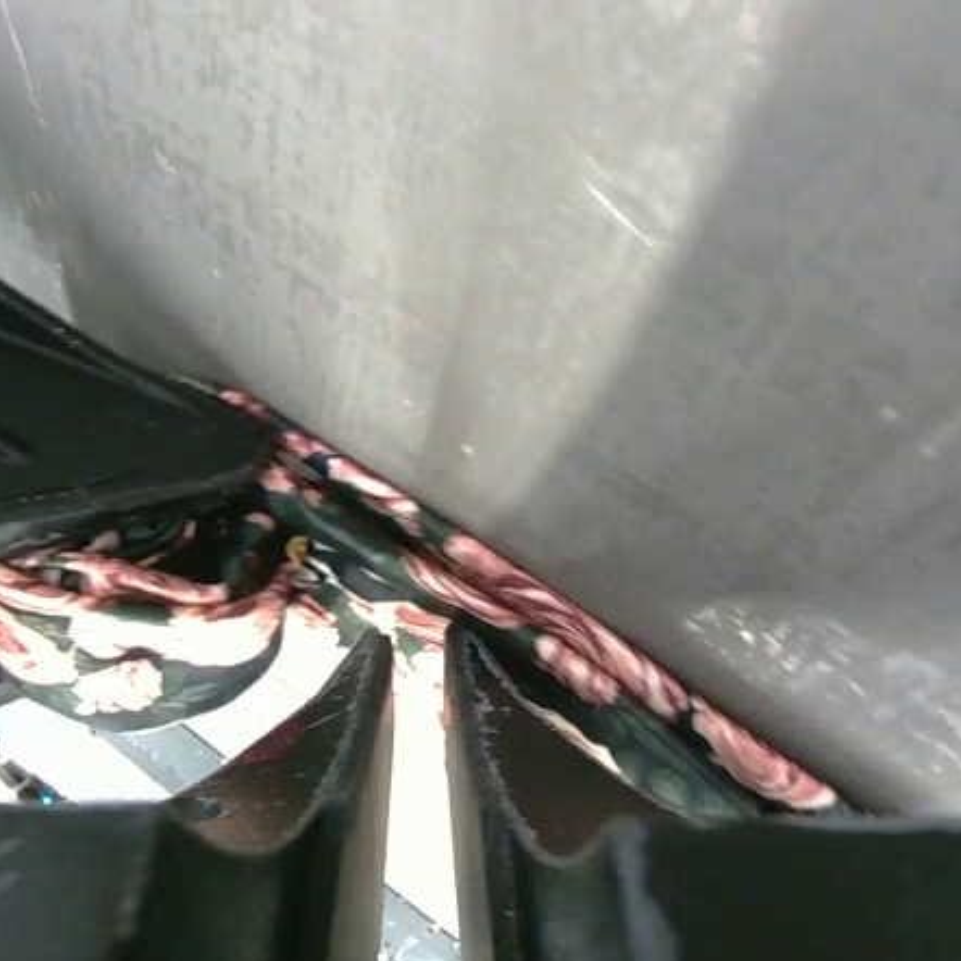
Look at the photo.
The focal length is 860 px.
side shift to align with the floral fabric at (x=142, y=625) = Left by 4.2 centimeters.
